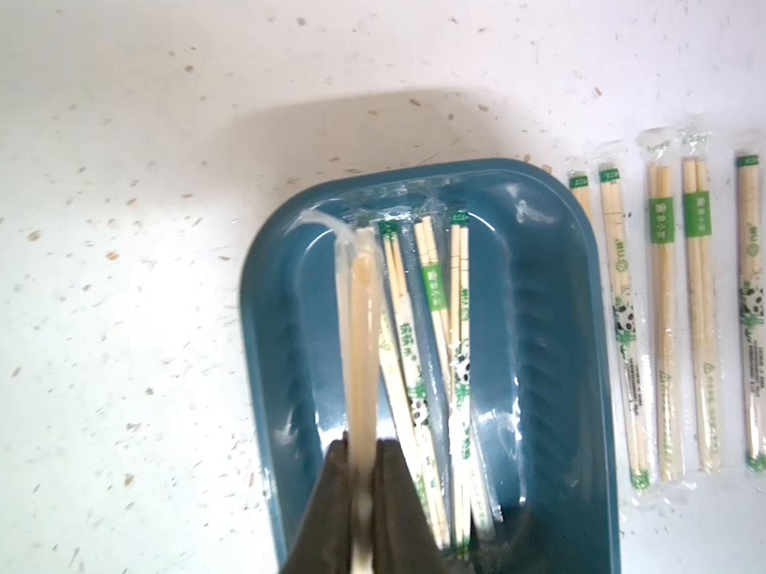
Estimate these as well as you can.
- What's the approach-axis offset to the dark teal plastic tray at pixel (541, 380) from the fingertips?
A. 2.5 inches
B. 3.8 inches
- B
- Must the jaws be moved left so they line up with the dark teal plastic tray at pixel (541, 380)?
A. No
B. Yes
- A
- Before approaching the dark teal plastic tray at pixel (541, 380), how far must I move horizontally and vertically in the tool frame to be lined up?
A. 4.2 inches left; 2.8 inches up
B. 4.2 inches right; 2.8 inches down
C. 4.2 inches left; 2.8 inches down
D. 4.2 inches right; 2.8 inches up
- B
